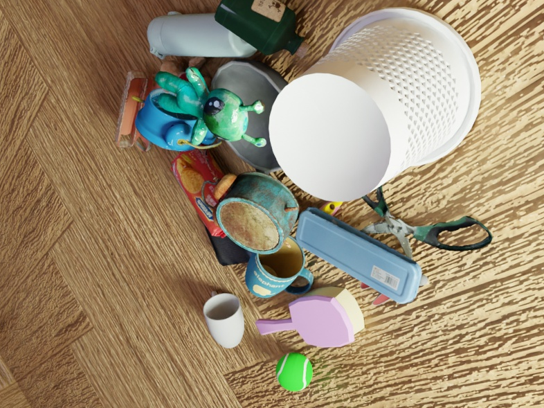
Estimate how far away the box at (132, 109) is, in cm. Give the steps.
Edge pixels: (137, 72), (129, 147)
Actual size: about 14.1 cm
Apparent size = sqrt((137 - 129)^2 + (147 - 72)^2) = 75 px
Focal length: about 640 px
Distance = focal length * actual size / apparent size = 640 * 14.1 / 75 = 120.3 cm
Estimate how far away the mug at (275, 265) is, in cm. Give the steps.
Edge pixels: (245, 283), (305, 260)
Actual size: about 10.6 cm
Apparent size = sqrt((305 - 245)^2 + (283 - 260)^2) = 64 px
Distance = focal length * actual size / apparent size = 640 * 10.6 / 64 = 106.0 cm
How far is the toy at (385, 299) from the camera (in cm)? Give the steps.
Edge pixels: (361, 288), (428, 280)
Actual size: about 9.7 cm
Apparent size = sqrt((428 - 361)^2 + (288 - 280)^2) = 67 px
Distance = focal length * actual size / apparent size = 640 * 9.7 / 67 = 92.7 cm
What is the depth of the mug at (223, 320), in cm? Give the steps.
Edge pixels: (215, 291), (228, 348)
Actual size: about 11.4 cm
Apparent size = sqrt((228 - 215)^2 + (348 - 291)^2) = 58 px
Distance = focal length * actual size / apparent size = 640 * 11.4 / 58 = 125.8 cm
